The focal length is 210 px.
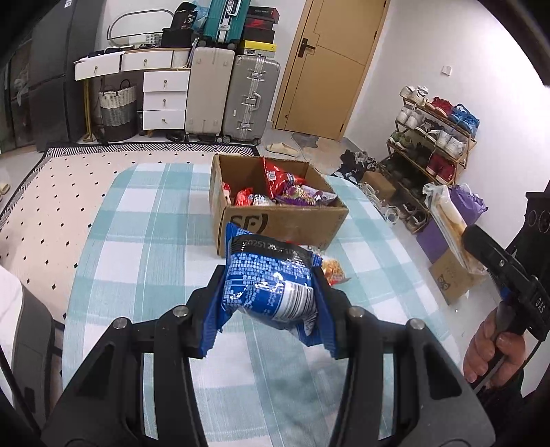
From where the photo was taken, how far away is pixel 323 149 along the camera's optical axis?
252.8 centimetres

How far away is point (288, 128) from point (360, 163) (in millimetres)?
957

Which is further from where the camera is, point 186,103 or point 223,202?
point 186,103

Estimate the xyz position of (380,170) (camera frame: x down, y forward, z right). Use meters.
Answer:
(-0.545, 2.158, 1.283)

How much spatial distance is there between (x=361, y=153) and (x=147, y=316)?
269.8 centimetres

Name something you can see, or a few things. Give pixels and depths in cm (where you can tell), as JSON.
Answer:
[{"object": "box", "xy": [275, 220], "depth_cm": 34.9}, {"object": "blue bag", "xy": [268, 285]}, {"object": "bench", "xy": [144, 241], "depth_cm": 36.1}]

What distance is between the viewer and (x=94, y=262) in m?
0.29

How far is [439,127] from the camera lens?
1353 millimetres

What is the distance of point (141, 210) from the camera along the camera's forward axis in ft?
1.35

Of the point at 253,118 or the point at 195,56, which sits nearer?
the point at 195,56

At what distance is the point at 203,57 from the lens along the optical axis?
1259mm

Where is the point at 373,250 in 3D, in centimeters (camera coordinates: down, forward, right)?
(8.7, 51.3, 28.0)

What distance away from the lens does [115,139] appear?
4.926 ft

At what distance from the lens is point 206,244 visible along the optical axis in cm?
40.0

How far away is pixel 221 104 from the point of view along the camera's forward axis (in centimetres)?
159.1

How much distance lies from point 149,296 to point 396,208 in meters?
1.89

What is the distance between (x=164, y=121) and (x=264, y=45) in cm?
111.2

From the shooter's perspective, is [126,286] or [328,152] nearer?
[126,286]
